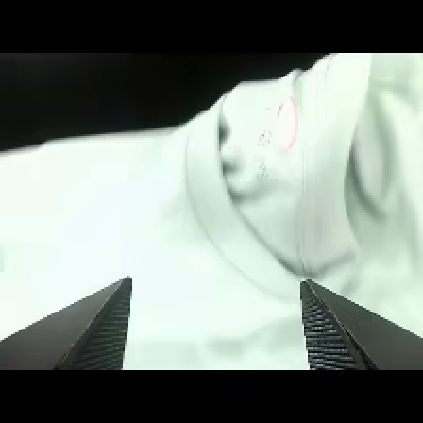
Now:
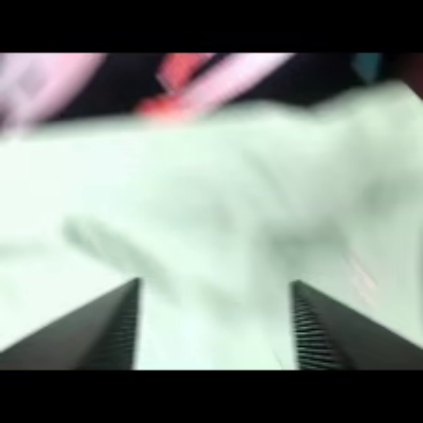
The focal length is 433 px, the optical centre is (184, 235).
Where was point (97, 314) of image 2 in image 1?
on the gripper
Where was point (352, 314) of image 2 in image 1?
on the gripper
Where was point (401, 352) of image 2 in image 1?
on the gripper
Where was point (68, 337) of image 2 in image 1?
on the gripper
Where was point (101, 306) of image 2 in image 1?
on the gripper
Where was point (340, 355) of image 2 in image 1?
on the gripper
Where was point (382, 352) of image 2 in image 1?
on the gripper
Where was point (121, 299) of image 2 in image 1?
on the gripper
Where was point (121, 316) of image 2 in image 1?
on the gripper
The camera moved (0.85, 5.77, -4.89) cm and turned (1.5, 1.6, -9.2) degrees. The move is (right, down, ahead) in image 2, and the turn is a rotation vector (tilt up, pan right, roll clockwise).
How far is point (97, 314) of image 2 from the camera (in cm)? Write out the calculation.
Match in image 1: it moves with the camera, so can't triangulate
Depth: about 13.8 cm
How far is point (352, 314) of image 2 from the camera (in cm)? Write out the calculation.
Match in image 1: it moves with the camera, so can't triangulate
Depth: about 13.7 cm
